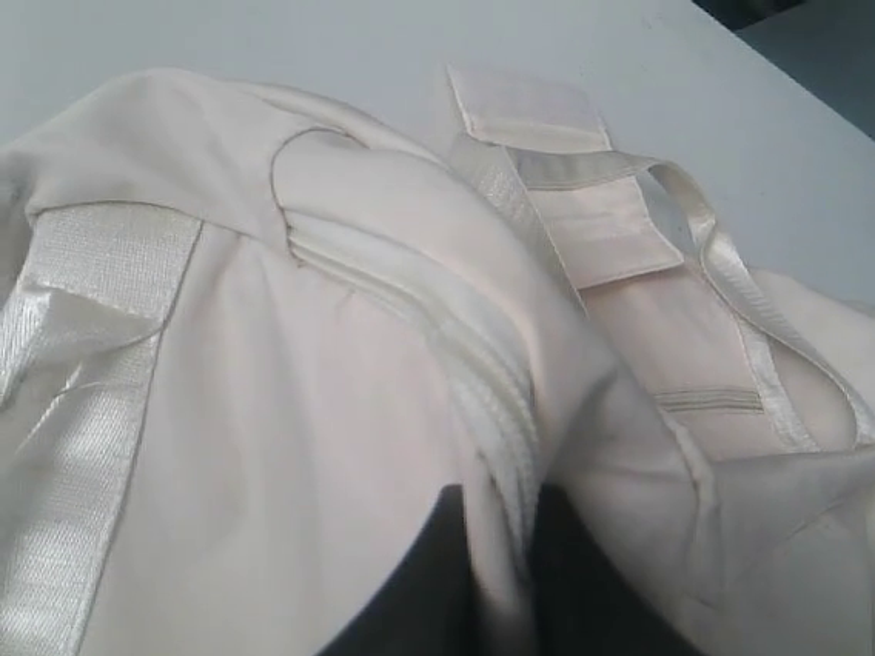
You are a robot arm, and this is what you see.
Which way to the strap @ (x=83, y=316) from the tool tip, left or right?

left

Along the approach vector, what's the offset from the TCP to the strap @ (x=83, y=316)? (Unit: centimeters) Round it. Digits only.

9

